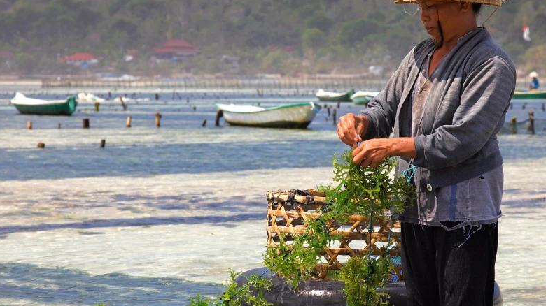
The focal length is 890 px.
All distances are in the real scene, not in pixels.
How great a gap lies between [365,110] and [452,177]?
0.68 meters

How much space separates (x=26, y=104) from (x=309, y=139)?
89.4ft

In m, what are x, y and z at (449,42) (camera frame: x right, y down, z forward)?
(0.92, -0.58, 4.65)

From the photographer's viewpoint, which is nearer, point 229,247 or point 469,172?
point 469,172

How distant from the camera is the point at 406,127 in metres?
4.74

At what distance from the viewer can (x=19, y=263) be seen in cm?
939

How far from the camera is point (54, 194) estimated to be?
16739mm

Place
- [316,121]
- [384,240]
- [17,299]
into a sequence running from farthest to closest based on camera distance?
[316,121] > [17,299] > [384,240]

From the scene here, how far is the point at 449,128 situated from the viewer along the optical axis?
4326mm

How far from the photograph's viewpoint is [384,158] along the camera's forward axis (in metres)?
4.49

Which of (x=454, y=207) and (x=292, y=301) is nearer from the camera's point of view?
(x=454, y=207)

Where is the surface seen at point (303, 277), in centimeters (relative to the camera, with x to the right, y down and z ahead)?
(21, 84, 602)

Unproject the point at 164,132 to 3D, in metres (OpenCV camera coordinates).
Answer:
(-5.20, -0.99, 42.30)

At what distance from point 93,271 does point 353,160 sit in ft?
16.7

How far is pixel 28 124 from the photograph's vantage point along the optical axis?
42.5 m

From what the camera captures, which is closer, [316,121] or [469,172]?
[469,172]

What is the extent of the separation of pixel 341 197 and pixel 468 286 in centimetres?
81

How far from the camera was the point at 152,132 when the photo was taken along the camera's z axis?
42.3 metres

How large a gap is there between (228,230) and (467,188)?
7764 millimetres

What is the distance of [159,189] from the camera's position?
18.1 m

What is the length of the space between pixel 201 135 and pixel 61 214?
25.7m

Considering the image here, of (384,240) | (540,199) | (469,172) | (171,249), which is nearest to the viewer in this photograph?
(469,172)

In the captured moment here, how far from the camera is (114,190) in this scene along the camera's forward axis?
1771cm
